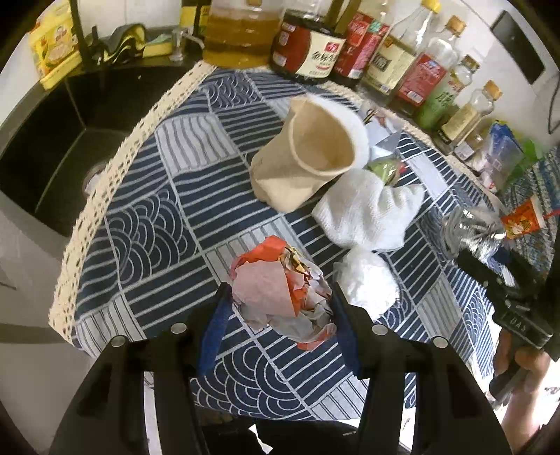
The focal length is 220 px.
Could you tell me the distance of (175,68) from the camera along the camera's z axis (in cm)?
23.9

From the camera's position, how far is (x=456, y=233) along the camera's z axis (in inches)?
5.93

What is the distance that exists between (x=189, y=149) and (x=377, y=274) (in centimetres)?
19.9

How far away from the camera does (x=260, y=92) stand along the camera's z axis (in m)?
0.245

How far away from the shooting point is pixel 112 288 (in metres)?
0.125

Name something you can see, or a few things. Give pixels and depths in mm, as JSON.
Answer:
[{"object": "crumpled red-and-white wrapper", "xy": [280, 291], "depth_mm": 91}]

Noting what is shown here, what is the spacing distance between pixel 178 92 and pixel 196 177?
146 mm

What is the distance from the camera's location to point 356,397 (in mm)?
140

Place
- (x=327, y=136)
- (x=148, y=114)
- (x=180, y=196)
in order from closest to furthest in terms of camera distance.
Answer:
(x=327, y=136)
(x=180, y=196)
(x=148, y=114)

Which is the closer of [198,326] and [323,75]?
[198,326]

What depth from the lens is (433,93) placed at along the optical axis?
264 millimetres

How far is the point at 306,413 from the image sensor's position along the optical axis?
0.128m

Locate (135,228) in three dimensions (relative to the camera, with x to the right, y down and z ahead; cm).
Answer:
(-12.0, -0.4, 14.8)

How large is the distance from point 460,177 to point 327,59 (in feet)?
1.089

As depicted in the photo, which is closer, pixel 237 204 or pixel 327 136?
pixel 327 136

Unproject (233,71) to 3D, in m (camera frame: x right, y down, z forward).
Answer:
(-0.071, -0.243, 0.251)

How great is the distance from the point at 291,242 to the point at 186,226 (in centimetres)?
8.7

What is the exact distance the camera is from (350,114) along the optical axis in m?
0.170
